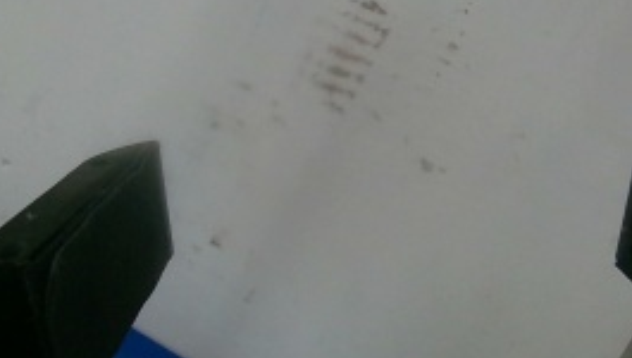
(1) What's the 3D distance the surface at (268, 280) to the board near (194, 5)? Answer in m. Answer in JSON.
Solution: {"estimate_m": 0.18}
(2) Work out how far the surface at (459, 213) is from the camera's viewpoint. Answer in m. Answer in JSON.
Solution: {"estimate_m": 0.32}
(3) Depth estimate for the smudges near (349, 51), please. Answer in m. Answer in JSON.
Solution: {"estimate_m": 0.32}
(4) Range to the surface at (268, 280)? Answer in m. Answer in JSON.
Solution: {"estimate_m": 0.34}
